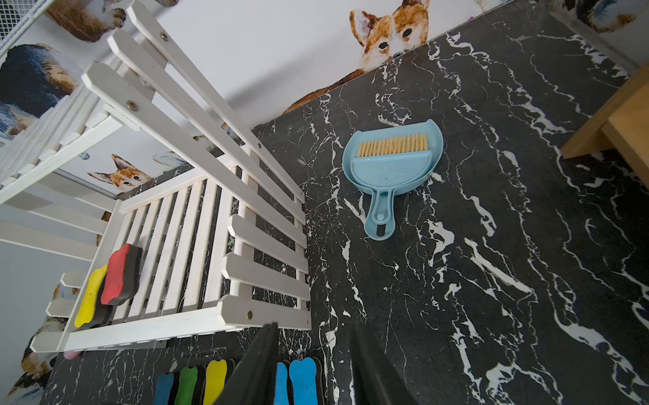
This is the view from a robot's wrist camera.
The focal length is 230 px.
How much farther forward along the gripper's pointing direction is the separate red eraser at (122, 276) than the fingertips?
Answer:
15.7 cm along the approach axis.
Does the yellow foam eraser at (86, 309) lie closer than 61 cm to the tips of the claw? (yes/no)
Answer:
Yes.
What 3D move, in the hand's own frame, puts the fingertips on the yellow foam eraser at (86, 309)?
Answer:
The hand-frame displacement from the fingertips to the yellow foam eraser at (86, 309) is 29.8 cm to the left, 15.7 cm down and 14.2 cm forward.
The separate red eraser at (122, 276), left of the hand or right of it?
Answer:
Left, that's it.
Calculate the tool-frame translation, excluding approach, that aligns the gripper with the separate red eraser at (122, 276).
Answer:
Go 24.7 cm to the left and 11.8 cm down.
